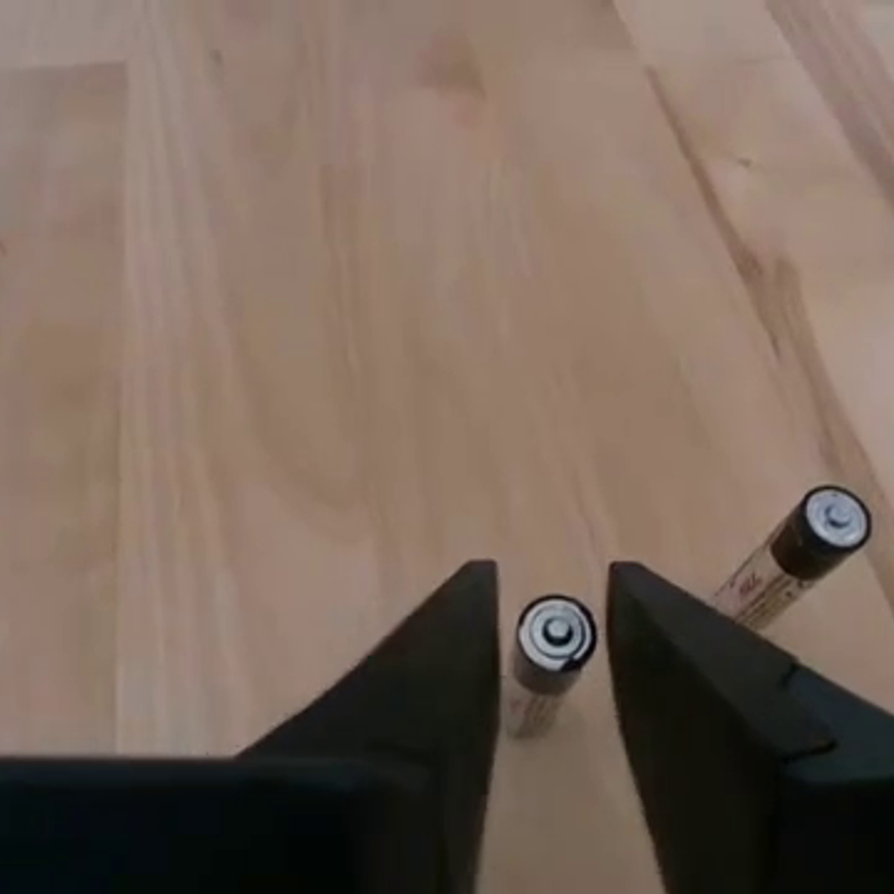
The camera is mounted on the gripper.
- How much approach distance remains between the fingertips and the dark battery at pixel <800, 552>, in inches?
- 0.3in.
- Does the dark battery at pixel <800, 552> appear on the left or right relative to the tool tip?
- Right.
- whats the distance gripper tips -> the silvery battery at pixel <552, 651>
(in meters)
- 0.012m.
